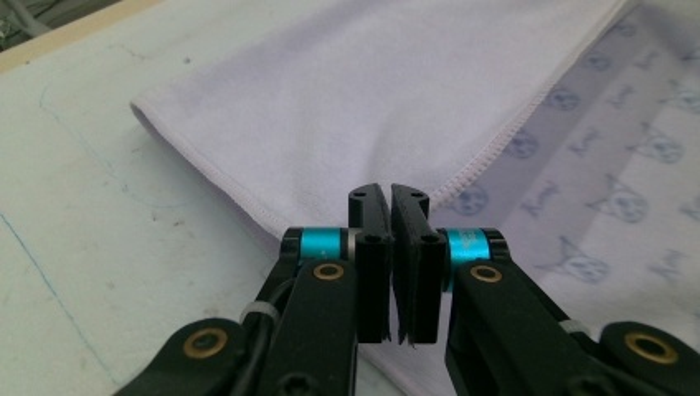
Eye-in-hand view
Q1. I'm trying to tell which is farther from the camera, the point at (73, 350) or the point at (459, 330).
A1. the point at (73, 350)

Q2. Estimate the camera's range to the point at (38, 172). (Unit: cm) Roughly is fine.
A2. about 21 cm

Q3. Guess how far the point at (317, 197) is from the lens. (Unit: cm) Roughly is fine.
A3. about 18 cm

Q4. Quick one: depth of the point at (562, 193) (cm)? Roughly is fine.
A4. about 19 cm

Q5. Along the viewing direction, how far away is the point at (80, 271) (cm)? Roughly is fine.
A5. about 17 cm

